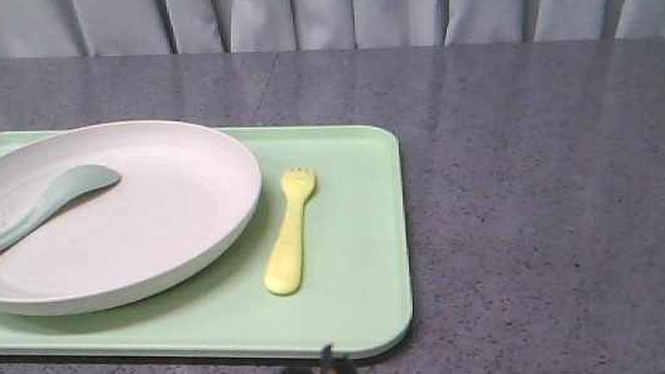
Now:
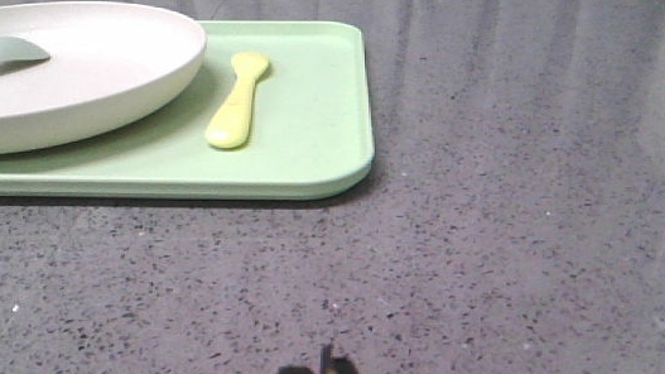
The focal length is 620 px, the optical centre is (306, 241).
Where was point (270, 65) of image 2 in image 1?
[316, 182]
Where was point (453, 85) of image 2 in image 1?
[483, 202]
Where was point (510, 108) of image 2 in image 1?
[535, 233]
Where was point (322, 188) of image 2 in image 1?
[368, 353]
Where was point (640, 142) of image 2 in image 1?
[654, 280]
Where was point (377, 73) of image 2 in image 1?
[413, 186]
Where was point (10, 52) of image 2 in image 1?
[90, 183]
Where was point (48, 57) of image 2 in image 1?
[121, 177]
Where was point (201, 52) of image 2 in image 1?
[257, 194]
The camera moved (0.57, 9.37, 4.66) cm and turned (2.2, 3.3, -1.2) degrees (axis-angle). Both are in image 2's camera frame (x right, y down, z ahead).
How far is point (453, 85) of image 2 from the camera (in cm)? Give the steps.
In image 1: (483, 202)
Lens distortion: small
Corrected for the turn = (483, 202) rotated by (-2.2, -3.3, 1.2) degrees = (445, 230)
Disparity in y = 230 - 85 = 145 px
Pixels from centre = 230 - 241 = -11 px
Depth = (focal length * move down - pixels from centre * move ahead) / disparity = (620 * 9.37 - (-11) * 4.66) / 145 = (5809.4 - (-51.26)) / 145 = 5860.66 / 145 = 40.4 cm
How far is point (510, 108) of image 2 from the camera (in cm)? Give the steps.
In image 1: (535, 233)
Lens distortion: small
Corrected for the turn = (535, 233) rotated by (-2.2, -3.3, 1.2) degrees = (495, 261)
Disparity in y = 261 - 108 = 153 px
Pixels from centre = 261 - 241 = 20 px
Depth = (focal length * move down - pixels from centre * move ahead) / disparity = (620 * 9.37 - 20 * 4.66) / 153 = (5809.4 - 93.2) / 153 = 5716.2 / 153 = 37.4 cm
